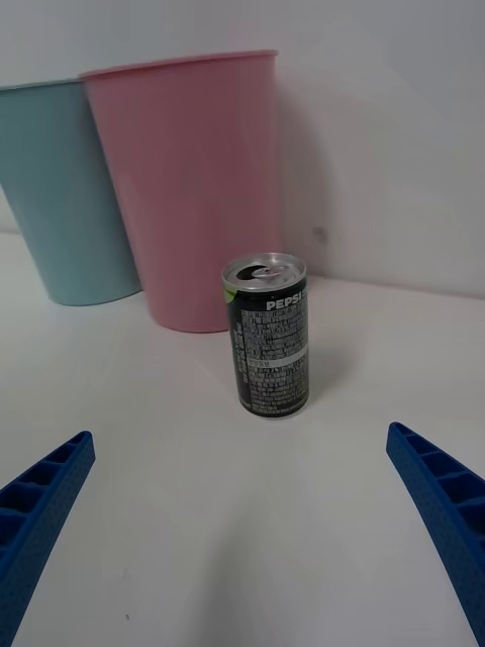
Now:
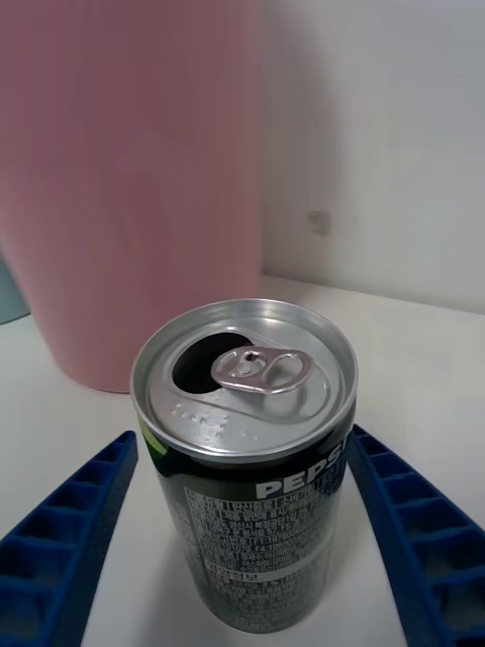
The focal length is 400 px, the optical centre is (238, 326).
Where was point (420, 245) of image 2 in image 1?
[384, 246]
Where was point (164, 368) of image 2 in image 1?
[233, 274]
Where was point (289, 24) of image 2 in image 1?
[297, 119]
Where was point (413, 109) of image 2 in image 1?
[371, 165]
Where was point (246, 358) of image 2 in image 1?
[265, 270]
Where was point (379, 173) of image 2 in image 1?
[355, 202]
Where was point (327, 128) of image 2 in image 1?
[322, 176]
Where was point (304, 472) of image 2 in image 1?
[283, 299]
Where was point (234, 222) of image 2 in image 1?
[264, 229]
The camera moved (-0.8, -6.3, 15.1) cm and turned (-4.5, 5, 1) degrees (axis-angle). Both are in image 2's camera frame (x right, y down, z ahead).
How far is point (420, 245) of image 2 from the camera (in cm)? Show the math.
Same point in image 1: (384, 246)
Lens distortion: small
Without the rotation = (384, 246) rotated by (4.5, -5, -1) degrees = (346, 213)
Parallax in x = 346 - 420 = -74 px
Pixels from centre = 346 - 238 = 108 px
Depth = (focal length * move right - pixels from centre * move ahead) / parallax = (400 * (-0.8) - 108 * 15.1) / (-74) = (-320 - 1630.8) / (-74) = -1950.8 / (-74) = 26.4 cm
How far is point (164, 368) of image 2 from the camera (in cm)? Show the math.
Same point in image 1: (233, 274)
Lens distortion: small
Without the rotation = (233, 274) rotated by (4.5, -5, -1) degrees = (196, 242)
Parallax in y = 242 - 368 = -126 px
Pixels from centre = 242 - 326 = -84 px
Depth = (focal length * move down - pixels from centre * move ahead) / parallax = (400 * (-6.3) - (-84) * 15.1) / (-126) = (-2520 - (-1268.4)) / (-126) = -1251.6 / (-126) = 9.9 cm
